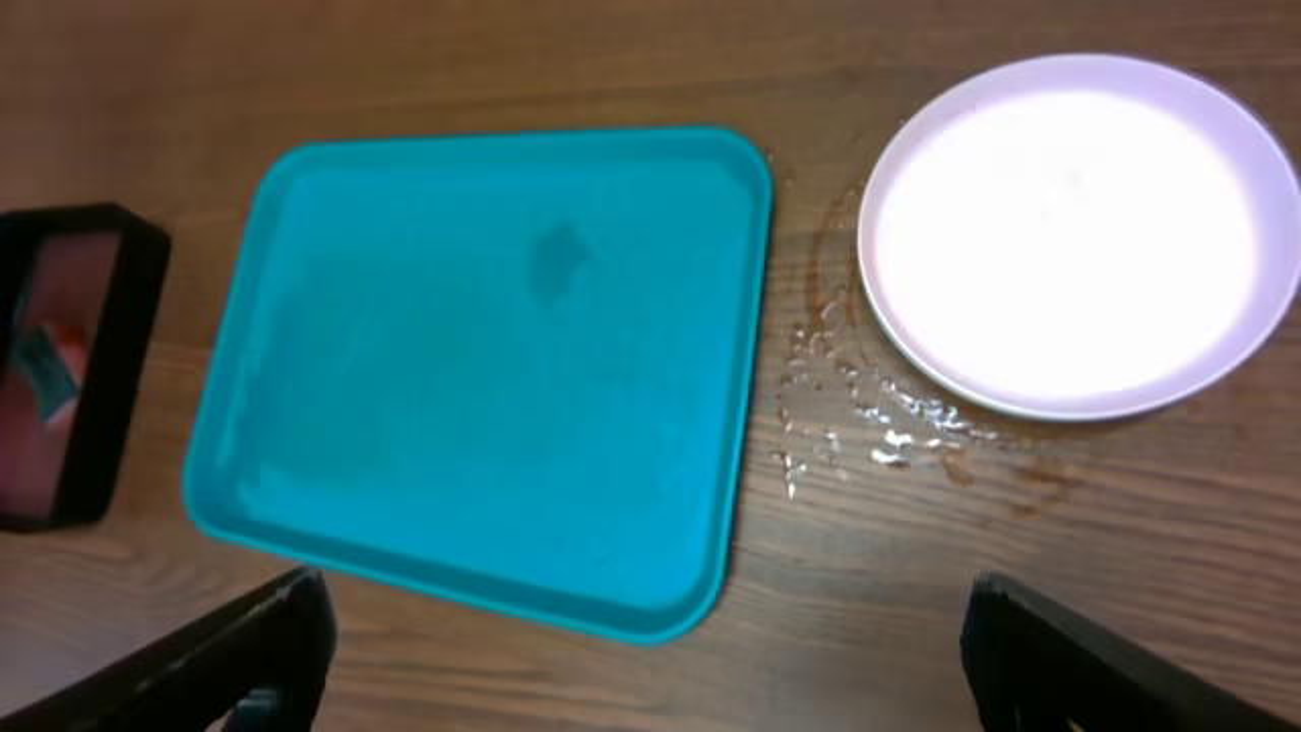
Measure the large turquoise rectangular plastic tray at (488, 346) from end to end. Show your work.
Physical span ~ 30.3 cm
Edge pixels: (440, 595), (532, 135)
Span in pixels = sqrt((532 - 440)**2 + (595 - 135)**2) = 469 px
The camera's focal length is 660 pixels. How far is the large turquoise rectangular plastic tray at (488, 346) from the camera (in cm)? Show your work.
Distance from the camera = focal length * physical span / span in pixels = 660 * 30.3 / 469 = 42.6 cm
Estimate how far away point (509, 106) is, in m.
0.481
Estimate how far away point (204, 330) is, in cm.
53.3
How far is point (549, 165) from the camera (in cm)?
45.1
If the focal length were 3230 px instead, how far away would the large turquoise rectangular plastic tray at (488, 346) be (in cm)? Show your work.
Distance from the camera = focal length * physical span / span in pixels = 3230 * 30.3 / 469 = 208.7 cm
